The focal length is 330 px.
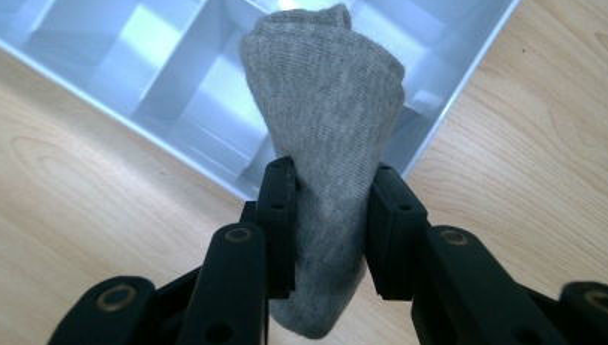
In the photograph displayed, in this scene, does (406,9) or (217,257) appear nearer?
(217,257)

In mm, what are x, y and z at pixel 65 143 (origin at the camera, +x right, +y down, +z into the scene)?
(-158, -19, 212)

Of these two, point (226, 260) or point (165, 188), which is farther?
point (165, 188)

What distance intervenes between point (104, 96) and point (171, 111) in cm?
5.1

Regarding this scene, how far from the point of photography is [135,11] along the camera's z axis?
0.689 feet

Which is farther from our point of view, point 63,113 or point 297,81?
point 63,113

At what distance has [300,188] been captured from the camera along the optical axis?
0.09 meters

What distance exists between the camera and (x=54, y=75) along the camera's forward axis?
0.436 ft

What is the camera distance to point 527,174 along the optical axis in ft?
0.74

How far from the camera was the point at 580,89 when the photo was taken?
8.92 inches

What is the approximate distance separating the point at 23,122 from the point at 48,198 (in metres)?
0.05

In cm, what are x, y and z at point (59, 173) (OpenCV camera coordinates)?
(-16.2, 0.1, 21.2)

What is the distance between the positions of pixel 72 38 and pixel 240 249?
184mm

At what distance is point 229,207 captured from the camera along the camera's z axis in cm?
21.8

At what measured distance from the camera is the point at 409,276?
0.08 m

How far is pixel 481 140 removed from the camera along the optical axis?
0.735ft

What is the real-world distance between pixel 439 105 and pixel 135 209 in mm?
194

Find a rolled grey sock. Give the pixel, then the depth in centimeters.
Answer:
(324,135), 8.3 centimeters
